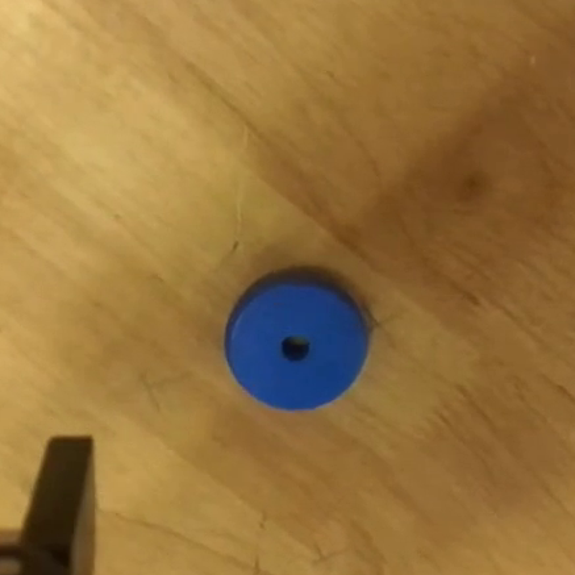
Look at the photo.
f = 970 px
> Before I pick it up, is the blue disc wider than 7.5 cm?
No.
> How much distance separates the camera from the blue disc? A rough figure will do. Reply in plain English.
Estimated at 25 cm.
